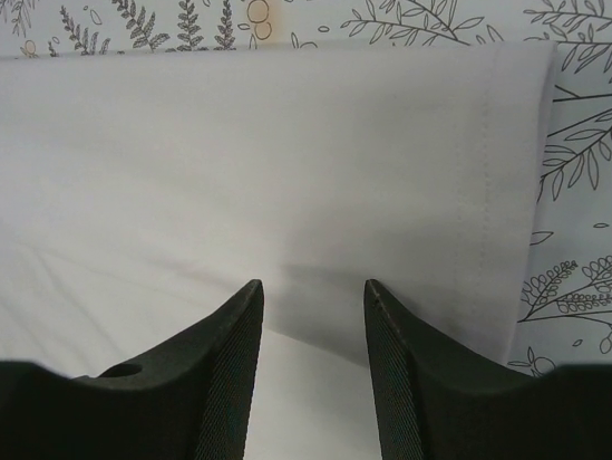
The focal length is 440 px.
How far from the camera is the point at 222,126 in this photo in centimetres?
16.9

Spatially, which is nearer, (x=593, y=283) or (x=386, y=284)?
(x=593, y=283)

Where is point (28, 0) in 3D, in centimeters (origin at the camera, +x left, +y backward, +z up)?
(13.2, -21.0, 10.9)

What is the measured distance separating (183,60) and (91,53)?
0.06m

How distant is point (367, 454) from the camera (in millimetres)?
171

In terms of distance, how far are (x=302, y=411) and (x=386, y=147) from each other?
4.53 inches

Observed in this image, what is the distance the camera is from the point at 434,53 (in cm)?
12.3

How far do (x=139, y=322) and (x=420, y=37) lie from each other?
18.7cm

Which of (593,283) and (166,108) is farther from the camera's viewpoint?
(166,108)

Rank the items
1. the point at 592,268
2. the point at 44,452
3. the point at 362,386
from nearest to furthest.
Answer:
the point at 44,452 → the point at 592,268 → the point at 362,386

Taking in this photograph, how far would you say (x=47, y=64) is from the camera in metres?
0.21

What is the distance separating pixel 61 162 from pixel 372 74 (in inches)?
6.88

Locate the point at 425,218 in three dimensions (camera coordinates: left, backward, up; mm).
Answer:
(-37, -136, 4)

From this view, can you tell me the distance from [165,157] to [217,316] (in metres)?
0.10

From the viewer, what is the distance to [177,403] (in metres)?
0.06

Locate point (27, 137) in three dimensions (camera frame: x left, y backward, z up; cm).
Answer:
(15.1, -23.9, 5.0)

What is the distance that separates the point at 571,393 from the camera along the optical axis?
0.110ft

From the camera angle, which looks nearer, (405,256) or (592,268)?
(592,268)

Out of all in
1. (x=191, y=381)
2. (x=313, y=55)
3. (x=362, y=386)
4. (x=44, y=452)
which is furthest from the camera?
(x=362, y=386)

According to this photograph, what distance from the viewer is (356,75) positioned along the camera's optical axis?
0.14m

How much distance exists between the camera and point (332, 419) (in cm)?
17.6

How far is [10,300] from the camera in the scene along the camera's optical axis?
29.7 cm

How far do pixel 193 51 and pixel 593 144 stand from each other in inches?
5.42
